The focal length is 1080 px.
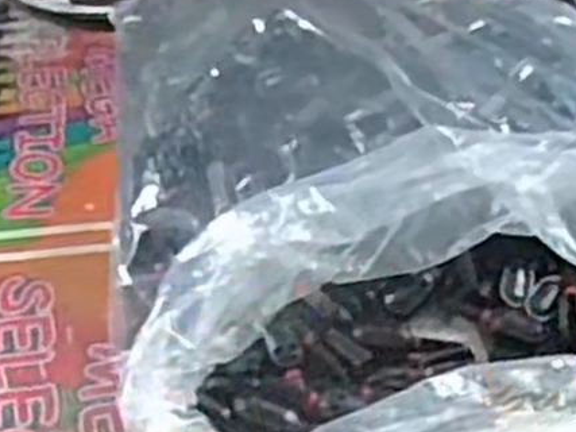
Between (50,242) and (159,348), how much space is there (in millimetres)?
126

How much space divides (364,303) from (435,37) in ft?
0.46

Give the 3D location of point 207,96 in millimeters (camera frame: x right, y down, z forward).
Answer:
(-33, -49, 445)

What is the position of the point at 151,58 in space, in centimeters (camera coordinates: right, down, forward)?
(-6.1, -7.0, 48.2)

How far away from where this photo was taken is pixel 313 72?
45.1 centimetres

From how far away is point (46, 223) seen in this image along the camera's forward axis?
475 mm

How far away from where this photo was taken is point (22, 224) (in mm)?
474

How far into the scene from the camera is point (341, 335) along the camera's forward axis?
408 mm

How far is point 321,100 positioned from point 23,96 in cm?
18.3

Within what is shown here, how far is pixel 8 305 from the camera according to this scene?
1.427 ft

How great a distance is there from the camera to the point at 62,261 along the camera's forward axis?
1.492 ft

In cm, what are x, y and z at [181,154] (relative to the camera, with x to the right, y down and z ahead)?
(-4.2, -2.5, 43.1)

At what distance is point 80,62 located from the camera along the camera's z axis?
0.58 m

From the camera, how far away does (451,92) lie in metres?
0.45

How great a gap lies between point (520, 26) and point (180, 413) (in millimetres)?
268

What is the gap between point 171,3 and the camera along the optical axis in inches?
20.86
